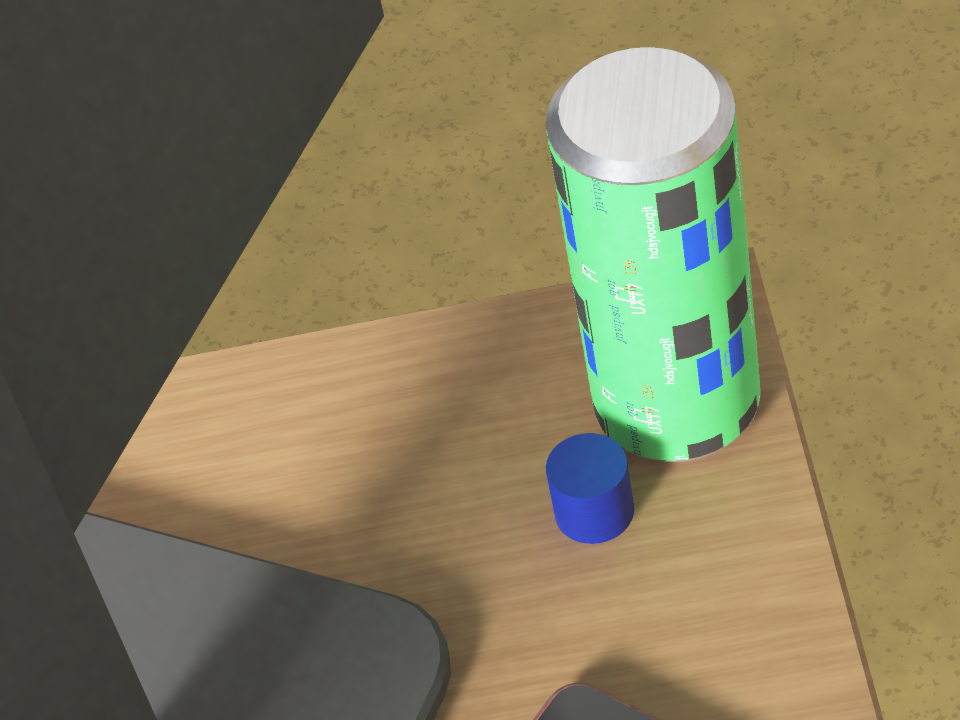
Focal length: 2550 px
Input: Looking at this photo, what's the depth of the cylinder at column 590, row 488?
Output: 76.5 cm.
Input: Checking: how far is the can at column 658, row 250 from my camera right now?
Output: 71.6 cm.
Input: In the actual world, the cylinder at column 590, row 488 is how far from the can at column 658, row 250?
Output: 8.6 cm.
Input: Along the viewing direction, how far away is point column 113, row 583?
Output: 78.4 cm.
